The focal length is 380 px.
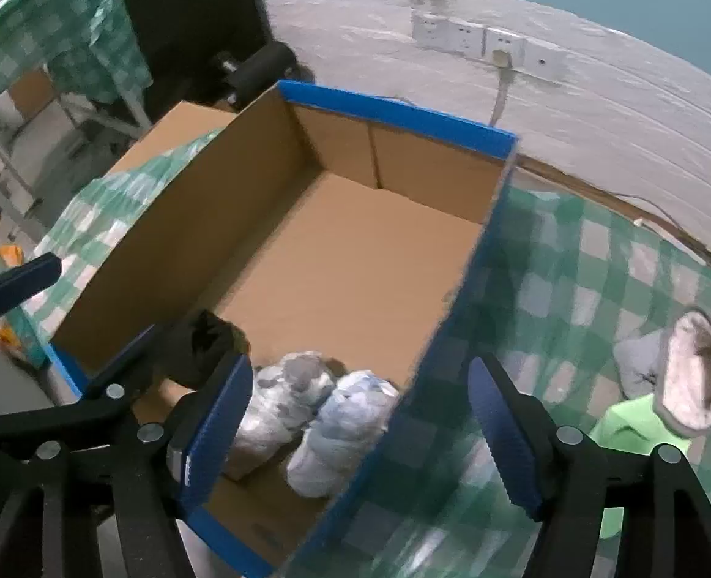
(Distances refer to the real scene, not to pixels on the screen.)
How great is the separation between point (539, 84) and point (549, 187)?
0.252 meters

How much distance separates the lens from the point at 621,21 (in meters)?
0.405

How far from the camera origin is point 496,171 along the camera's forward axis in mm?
263

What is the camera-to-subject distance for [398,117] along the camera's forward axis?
10.74 inches

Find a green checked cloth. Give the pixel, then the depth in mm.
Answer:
[619, 282], 274 mm

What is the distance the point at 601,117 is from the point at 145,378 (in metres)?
0.836

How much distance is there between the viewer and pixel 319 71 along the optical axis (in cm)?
98.3

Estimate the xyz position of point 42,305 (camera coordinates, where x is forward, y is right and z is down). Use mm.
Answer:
(363, -401, 30)

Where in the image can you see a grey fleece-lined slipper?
(698, 373)

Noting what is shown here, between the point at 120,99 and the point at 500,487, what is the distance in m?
0.893

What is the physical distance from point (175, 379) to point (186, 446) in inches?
9.57

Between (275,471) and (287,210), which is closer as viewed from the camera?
(275,471)

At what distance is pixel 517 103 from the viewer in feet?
2.309

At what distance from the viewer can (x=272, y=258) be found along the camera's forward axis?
1.150 ft

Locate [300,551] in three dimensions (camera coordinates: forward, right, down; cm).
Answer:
(14.3, -2.5, 12.2)

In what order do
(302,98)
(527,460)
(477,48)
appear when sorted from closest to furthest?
(527,460) → (302,98) → (477,48)

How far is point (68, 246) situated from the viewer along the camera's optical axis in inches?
15.51

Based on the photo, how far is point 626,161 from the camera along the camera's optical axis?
2.056 ft

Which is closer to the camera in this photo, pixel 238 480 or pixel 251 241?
pixel 238 480
